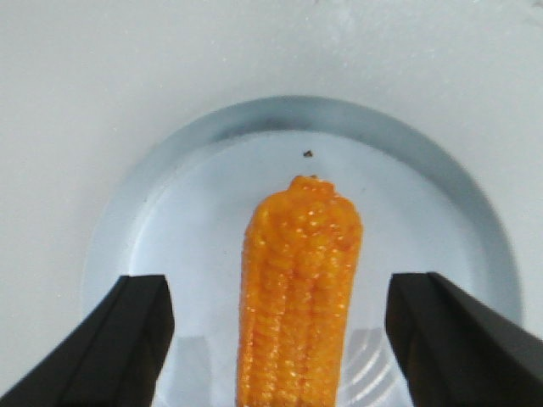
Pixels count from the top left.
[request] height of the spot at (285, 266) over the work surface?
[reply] Its height is 1.8 in.
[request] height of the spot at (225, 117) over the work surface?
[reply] It's 0.7 in up.
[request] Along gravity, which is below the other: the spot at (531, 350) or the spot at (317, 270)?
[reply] The spot at (317, 270) is lower.
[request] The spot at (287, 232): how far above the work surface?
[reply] It's 1.7 in up.
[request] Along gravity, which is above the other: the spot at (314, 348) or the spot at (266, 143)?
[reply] The spot at (314, 348) is higher.
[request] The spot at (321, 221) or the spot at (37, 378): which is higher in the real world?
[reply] It's the spot at (37, 378).
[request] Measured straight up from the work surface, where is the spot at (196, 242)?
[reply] Its height is 0.0 in.
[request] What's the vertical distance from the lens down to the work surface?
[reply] It's 7.4 in up.
